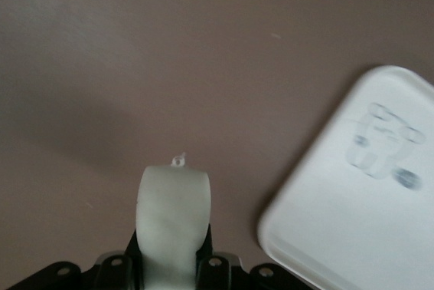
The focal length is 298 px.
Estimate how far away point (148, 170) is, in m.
0.15
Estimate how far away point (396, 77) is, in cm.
28.5
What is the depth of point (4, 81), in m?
0.28
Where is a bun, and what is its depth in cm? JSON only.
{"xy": [171, 228], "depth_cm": 13.2}
